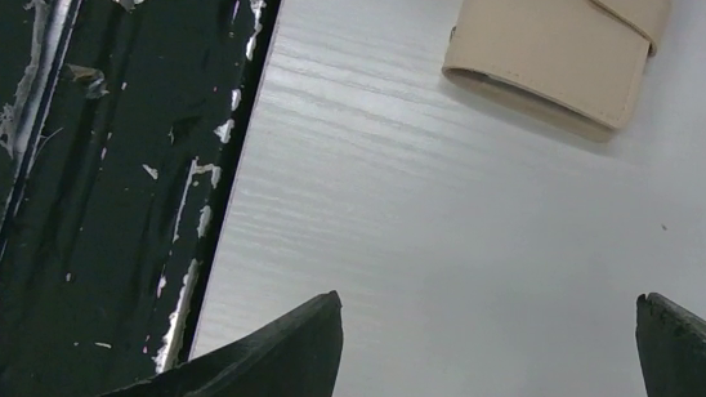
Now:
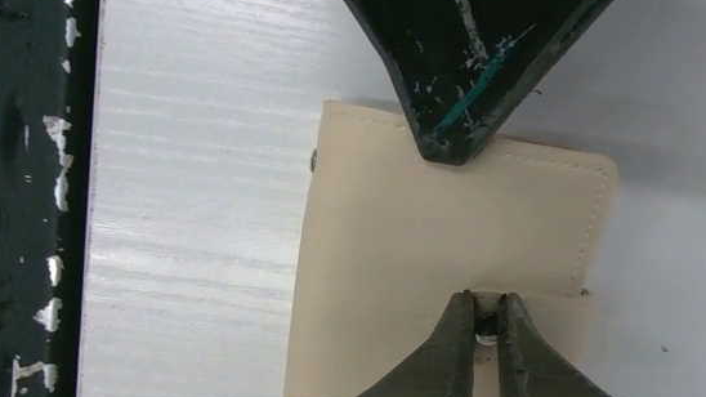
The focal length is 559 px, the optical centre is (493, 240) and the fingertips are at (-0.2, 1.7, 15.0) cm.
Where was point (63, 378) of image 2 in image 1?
[224, 179]
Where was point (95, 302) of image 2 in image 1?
[257, 128]
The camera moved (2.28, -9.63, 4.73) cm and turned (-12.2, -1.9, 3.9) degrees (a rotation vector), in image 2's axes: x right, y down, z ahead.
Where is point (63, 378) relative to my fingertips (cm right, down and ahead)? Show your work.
Same point in image 1: (224, 179)
Lens distortion: small
Corrected for the turn = (224, 179) rotated by (12.2, 1.9, -3.9) degrees = (228, 75)
Shift in y = 75 - 378 = -303 px
Pixels from centre = 75 - 240 = -165 px
Depth = (focal length * move down - pixels from centre * move ahead) / shift = (559 * (-9.63) - (-165) * 4.73) / (-303) = (-5383.17 - (-780.45)) / (-303) = -4602.72 / (-303) = 15.2 cm
Right of the camera = (x - centre x) * depth / focal length = (63 - 493) * 15.2 / 559 = -11.7 cm
Down from the camera = (y - centre y) * depth / focal length = (378 - 240) * 15.2 / 559 = 3.8 cm
From the fingertips = (right, down, depth) - fingertips = (-11.7, 3.8, 15.2) - (-0.2, 1.7, 15.0) = (-11.5, 2.1, 0.2) cm
Between the fingers? no
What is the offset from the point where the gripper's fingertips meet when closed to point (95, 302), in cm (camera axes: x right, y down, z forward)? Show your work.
Same point in image 1: (257, 128)
Lens distortion: small
Corrected for the turn = (257, 128) rotated by (12.2, 1.9, -3.9) degrees = (252, 16)
Shift in y = 16 - 302 = -286 px
Pixels from centre = 16 - 240 = -224 px
Depth = (focal length * move down - pixels from centre * move ahead) / shift = (559 * (-9.63) - (-224) * 4.73) / (-286) = (-5383.17 - (-1059.52)) / (-286) = -4323.65 / (-286) = 15.1 cm
Right of the camera ~ -10.9 cm
Down from the camera ~ 1.7 cm
From the fingertips = (right, down, depth) - fingertips = (-10.9, 1.7, 15.1) - (-0.2, 1.7, 15.0) = (-10.7, 0.0, 0.1) cm
Between the fingers? no
